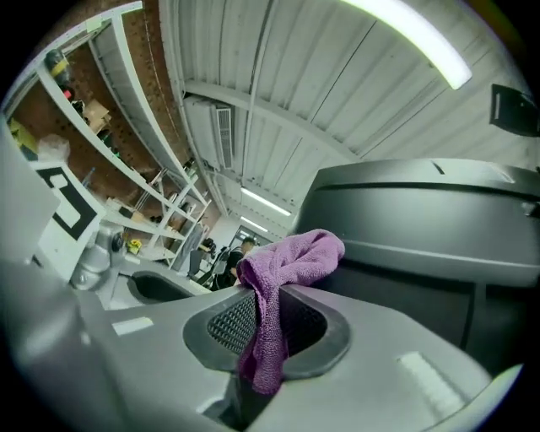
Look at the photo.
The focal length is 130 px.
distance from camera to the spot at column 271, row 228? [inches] 166.5 inches
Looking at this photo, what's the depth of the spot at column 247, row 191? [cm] 263.3 centimetres
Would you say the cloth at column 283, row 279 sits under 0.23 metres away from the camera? Yes
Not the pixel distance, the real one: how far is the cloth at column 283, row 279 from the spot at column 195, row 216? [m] 2.895 metres
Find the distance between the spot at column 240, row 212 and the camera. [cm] 418.7 centimetres
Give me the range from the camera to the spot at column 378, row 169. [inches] 7.6 inches
